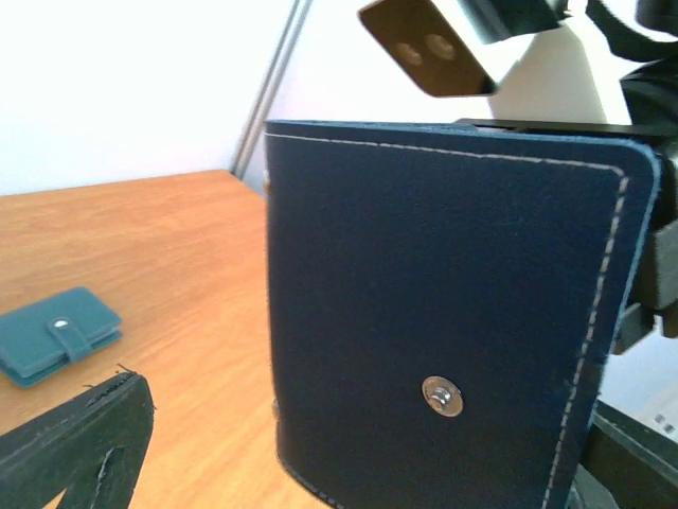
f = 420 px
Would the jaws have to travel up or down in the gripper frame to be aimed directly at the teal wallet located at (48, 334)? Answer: down
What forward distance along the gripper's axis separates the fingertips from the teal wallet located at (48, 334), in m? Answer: around 0.24 meters
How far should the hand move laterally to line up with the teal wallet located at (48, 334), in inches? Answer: left: 11 inches
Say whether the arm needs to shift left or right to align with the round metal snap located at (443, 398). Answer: right
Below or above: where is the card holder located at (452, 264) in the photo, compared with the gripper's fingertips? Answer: above
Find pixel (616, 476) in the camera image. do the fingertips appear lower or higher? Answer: higher
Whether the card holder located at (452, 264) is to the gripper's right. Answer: yes
